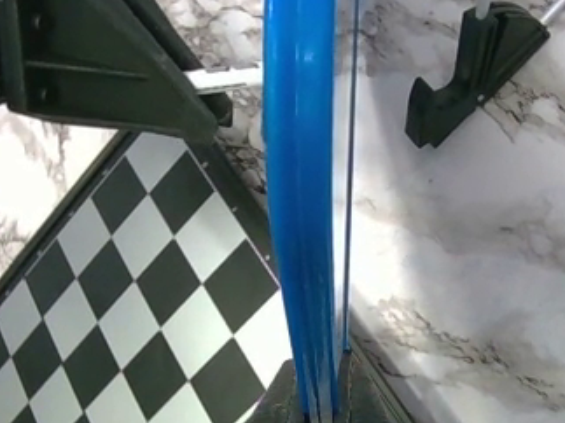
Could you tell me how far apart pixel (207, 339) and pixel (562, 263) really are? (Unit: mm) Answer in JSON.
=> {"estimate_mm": 178}
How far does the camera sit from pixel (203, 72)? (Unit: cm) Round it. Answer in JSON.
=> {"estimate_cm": 30}
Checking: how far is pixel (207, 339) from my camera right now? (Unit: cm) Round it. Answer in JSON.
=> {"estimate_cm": 35}
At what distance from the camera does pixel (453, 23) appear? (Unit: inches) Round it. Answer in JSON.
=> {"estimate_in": 13}
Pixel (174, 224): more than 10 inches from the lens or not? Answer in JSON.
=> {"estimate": true}
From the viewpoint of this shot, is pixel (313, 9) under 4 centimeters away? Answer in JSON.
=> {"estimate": false}
